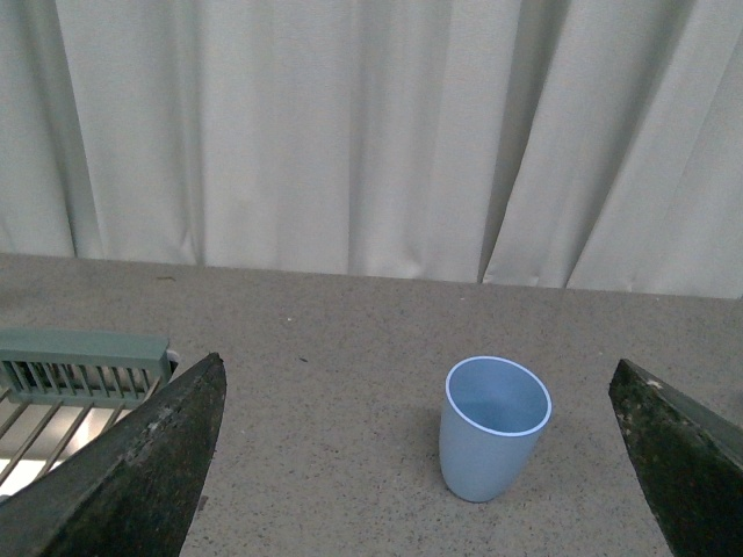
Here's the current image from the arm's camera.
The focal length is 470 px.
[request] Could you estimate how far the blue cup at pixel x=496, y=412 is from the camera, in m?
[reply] 0.397 m.
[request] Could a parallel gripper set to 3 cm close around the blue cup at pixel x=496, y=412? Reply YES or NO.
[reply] NO.
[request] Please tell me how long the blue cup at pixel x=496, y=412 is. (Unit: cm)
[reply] 11.5 cm.
